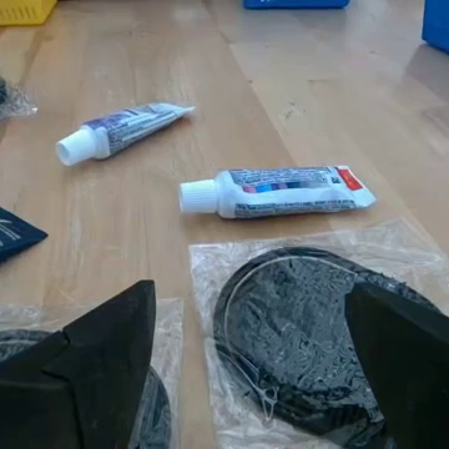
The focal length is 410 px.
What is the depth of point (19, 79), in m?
0.35
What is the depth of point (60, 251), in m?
0.20
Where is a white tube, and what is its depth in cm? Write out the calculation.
Location: (248, 193)
Opposite edges: (179, 196), (366, 189)
Apparent size = √((366 - 179)² + (196 - 189)²) = 187 px
Real size ≈ 10.2 cm
Depth = focal length × real size / apparent size = 410 × 10.2 / 187 = 22.4 cm
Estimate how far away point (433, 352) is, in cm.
7.1
